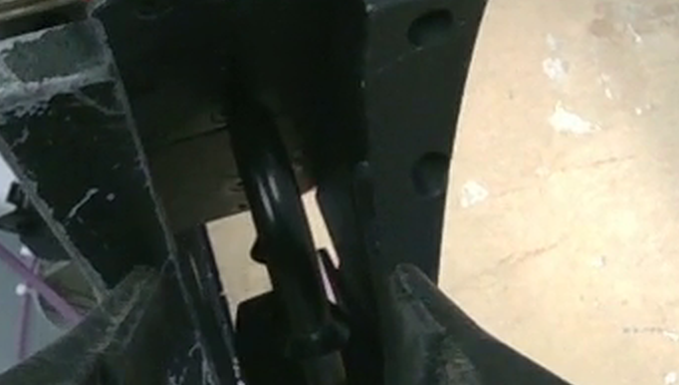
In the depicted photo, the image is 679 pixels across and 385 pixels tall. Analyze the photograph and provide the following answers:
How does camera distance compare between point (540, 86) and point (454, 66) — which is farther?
point (540, 86)

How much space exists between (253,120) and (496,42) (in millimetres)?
435

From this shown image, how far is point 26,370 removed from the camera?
0.095 m

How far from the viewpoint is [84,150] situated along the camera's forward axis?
13.0cm

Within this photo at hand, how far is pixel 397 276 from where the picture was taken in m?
0.135

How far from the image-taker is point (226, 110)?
0.489 feet

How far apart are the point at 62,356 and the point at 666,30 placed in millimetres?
482

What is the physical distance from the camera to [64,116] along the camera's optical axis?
0.124 m

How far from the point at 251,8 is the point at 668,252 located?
0.392m

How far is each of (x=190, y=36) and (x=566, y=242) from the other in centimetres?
39.7

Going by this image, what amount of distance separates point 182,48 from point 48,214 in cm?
3.5

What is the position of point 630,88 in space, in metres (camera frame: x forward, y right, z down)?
(0.511, 0.167, -0.060)

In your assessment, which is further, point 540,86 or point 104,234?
point 540,86

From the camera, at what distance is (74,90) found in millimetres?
122

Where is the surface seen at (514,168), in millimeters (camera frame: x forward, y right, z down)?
(527, 104, -14)

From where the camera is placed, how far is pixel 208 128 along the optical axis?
151mm

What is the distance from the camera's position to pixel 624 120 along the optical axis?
0.506 m

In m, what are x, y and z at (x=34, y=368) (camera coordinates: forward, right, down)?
(0.096, -0.034, 0.020)

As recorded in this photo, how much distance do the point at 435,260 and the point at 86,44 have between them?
0.081 meters

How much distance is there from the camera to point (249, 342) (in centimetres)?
16.6
